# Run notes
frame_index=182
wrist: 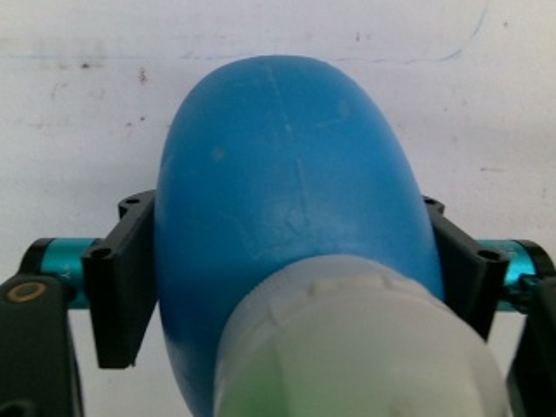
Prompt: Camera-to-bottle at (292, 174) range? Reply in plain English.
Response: The z-distance from the camera to the bottle at (292, 174) is 3.1 inches.

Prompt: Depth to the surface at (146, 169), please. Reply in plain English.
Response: In this image, the depth of the surface at (146, 169) is roughly 8.4 inches.

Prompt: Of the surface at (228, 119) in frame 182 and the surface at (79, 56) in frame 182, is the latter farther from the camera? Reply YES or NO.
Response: YES

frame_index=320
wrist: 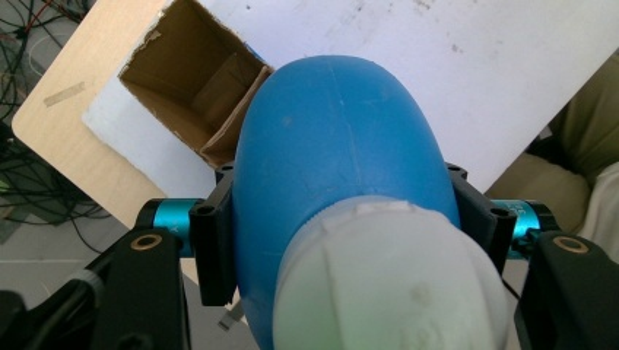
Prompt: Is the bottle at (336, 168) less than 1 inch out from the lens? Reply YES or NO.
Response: NO

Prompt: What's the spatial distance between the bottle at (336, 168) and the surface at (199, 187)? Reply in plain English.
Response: Straight-line distance, the bottle at (336, 168) to the surface at (199, 187): 16.3 inches.

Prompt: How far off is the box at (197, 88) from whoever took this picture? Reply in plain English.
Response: From the viewpoint of this photo, the box at (197, 88) is 16.6 inches away.

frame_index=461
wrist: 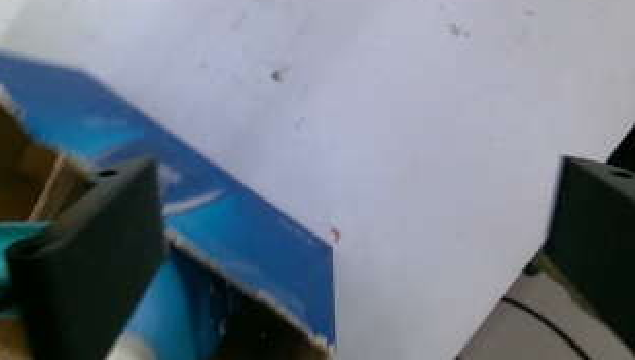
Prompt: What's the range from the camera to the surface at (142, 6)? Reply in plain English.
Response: Measured from the camera, the surface at (142, 6) is 13.5 inches away.

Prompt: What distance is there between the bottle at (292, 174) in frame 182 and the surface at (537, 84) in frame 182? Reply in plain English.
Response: The vector from the bottle at (292, 174) in frame 182 to the surface at (537, 84) in frame 182 has a length of 9.2 inches.

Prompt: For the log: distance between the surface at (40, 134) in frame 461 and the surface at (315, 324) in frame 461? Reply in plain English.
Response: distance from the surface at (40, 134) in frame 461 to the surface at (315, 324) in frame 461 is roughly 5.9 inches

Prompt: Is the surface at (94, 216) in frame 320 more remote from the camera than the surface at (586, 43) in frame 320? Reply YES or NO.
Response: YES

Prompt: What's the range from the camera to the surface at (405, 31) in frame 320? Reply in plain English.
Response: From where the picture was taken, the surface at (405, 31) in frame 320 is about 16.6 inches away.

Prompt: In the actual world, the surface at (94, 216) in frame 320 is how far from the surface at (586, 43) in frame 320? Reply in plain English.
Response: A straight line from the surface at (94, 216) in frame 320 to the surface at (586, 43) in frame 320 would be 57.5 inches long.

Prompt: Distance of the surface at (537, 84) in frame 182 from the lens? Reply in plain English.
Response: The surface at (537, 84) in frame 182 lies at roughly 9.5 inches from the camera.

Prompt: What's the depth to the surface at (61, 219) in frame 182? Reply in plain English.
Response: The camera is separated from the surface at (61, 219) in frame 182 by 8.3 inches.

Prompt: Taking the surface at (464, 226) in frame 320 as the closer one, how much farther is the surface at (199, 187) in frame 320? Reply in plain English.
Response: The surface at (199, 187) in frame 320 sits deeper in the scene than the surface at (464, 226) in frame 320, by 14.4 inches.

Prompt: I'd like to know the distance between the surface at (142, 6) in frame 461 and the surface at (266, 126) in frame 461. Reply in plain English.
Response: The surface at (266, 126) in frame 461 lies at a distance from the surface at (142, 6) in frame 461 of about 5.3 inches.

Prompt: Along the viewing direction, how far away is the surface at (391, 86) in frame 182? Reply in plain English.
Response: The camera sees the surface at (391, 86) in frame 182 at a depth of 9.0 inches.

